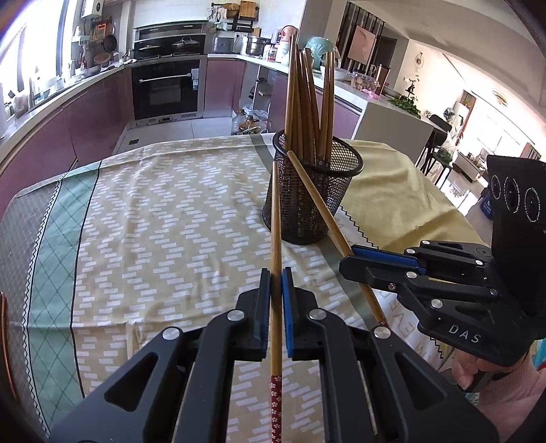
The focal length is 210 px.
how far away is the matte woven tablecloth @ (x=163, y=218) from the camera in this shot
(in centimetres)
22 cm

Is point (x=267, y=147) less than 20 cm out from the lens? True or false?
false

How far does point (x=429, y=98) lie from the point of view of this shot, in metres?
3.40 m

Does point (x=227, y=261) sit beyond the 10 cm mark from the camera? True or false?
true

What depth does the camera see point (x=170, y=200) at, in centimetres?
23 cm

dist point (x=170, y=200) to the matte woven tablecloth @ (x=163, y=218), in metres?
0.03 m

